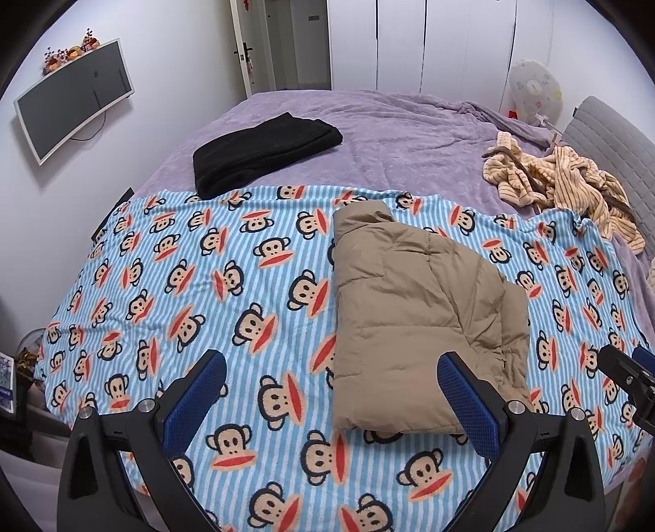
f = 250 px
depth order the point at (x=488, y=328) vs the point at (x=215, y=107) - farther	point at (x=215, y=107)
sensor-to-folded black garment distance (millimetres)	637
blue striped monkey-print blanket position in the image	(x=184, y=287)
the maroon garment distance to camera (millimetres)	not in view
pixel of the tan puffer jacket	(x=409, y=319)
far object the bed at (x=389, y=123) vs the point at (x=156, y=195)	bed at (x=389, y=123)
